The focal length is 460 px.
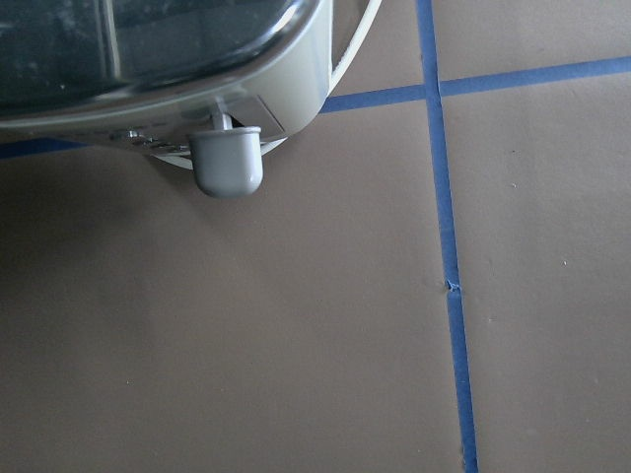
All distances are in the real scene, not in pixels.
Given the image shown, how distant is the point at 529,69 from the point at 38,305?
37.6 centimetres

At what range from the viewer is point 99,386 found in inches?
13.06

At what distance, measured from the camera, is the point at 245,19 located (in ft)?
0.42

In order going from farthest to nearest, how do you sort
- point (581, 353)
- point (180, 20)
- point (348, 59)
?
point (581, 353) > point (348, 59) > point (180, 20)

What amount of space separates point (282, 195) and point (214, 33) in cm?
18.8

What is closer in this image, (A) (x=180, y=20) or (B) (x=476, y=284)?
(A) (x=180, y=20)

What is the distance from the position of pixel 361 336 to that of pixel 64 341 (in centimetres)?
21.3

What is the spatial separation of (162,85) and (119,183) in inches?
8.10

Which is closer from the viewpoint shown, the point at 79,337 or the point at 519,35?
the point at 519,35

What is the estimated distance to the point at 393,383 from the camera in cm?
32.5

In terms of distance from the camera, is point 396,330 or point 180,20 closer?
point 180,20

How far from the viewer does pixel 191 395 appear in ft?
1.08

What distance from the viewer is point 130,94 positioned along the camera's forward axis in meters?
0.13

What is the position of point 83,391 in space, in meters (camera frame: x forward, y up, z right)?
(0.333, -0.111, -0.169)

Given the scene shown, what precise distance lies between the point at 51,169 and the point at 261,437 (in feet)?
0.79

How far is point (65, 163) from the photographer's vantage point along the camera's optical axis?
0.32 metres

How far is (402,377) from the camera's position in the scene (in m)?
0.32

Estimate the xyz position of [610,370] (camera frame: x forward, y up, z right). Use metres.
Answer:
(0.319, -0.092, 0.206)

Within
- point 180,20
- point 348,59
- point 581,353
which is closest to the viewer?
point 180,20

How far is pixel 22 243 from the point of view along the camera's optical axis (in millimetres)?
323

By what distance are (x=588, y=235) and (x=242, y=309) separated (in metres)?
0.24

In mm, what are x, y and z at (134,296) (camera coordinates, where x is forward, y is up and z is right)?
(325, -40, -128)

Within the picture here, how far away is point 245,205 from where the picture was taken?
317mm
